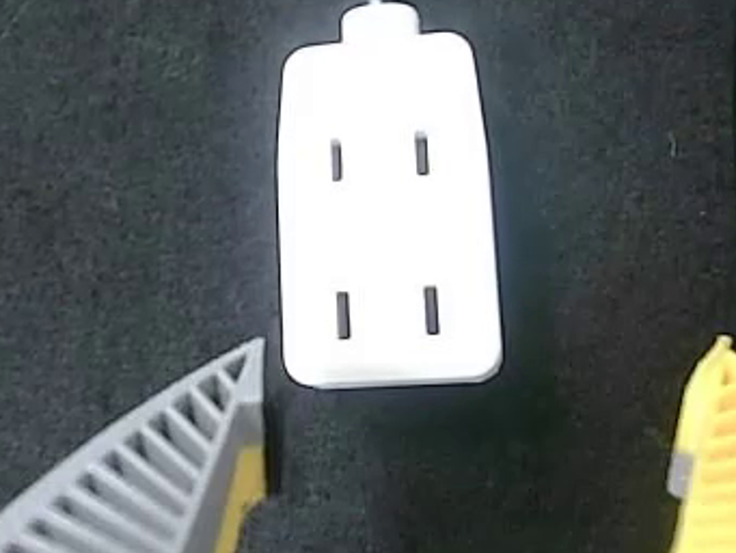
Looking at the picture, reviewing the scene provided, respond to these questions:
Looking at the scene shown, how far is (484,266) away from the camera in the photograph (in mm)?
131

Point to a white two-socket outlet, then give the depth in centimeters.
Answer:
(385, 212), 13.2 centimeters

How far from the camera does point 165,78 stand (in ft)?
0.510

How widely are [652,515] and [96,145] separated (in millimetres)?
101

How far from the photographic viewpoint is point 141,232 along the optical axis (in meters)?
0.154

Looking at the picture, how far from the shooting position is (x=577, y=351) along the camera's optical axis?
14.7cm

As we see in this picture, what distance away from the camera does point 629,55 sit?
15.0cm

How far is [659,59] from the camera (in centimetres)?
14.9

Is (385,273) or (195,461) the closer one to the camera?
(195,461)

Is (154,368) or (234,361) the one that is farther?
(154,368)

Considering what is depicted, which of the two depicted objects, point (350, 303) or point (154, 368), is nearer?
point (350, 303)

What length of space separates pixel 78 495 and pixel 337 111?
0.063 metres

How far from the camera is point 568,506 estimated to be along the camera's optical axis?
0.145 meters

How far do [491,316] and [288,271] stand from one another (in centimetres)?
2.8

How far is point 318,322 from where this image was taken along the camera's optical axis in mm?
131

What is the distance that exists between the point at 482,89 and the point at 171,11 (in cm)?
5.2

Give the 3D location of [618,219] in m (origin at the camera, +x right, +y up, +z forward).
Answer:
(0.037, 0.009, 0.148)

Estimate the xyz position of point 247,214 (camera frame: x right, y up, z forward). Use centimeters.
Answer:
(-1.9, 1.0, 15.3)
